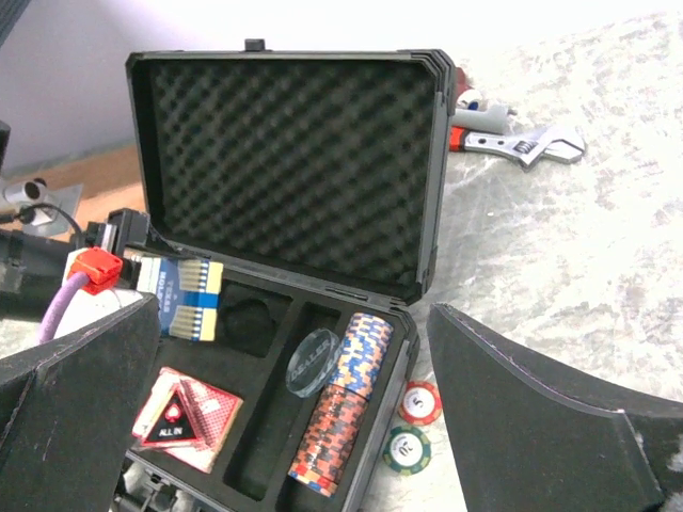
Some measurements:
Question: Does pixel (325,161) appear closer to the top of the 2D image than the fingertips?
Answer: yes

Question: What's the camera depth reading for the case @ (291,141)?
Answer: 17.2 inches

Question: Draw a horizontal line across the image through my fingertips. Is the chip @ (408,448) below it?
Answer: yes

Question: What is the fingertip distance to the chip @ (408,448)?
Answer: 12.0 inches

